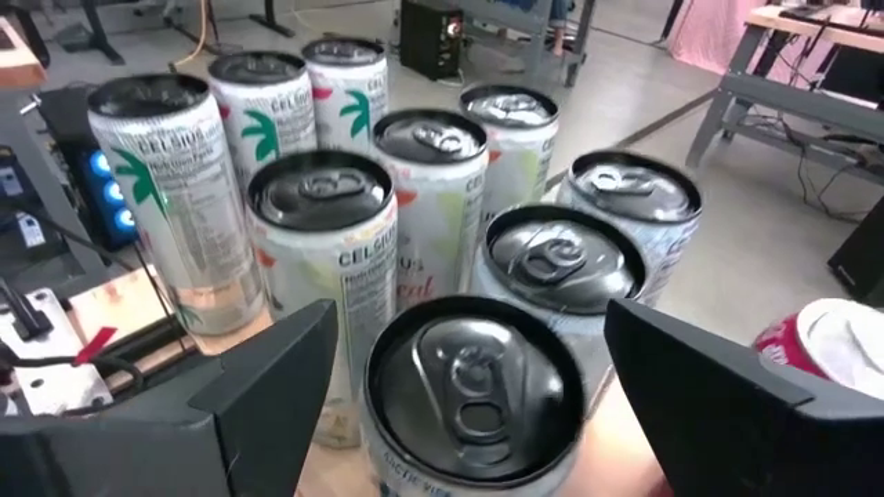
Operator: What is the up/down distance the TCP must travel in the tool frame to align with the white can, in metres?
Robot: You need 0.016m down.
